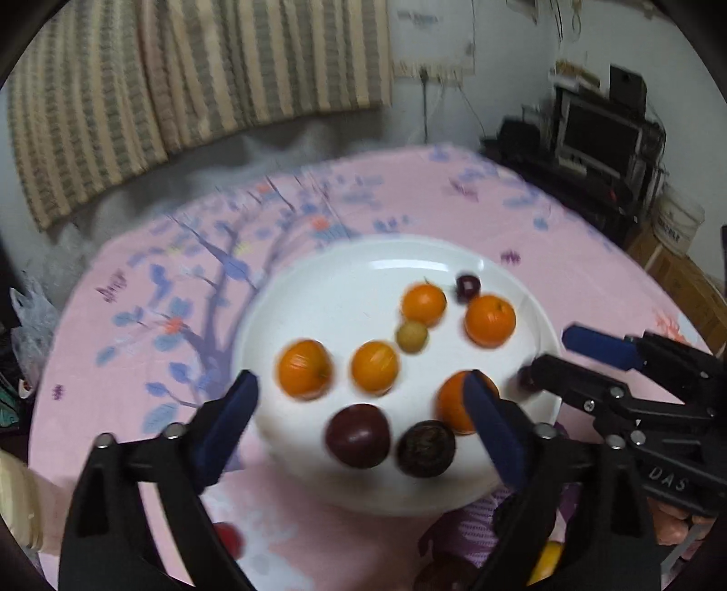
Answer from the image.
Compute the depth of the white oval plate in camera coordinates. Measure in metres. 0.267
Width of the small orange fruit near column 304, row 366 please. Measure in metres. 0.037
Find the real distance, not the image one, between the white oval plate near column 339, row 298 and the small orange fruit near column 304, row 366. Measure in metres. 0.103
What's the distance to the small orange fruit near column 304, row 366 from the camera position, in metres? 0.174
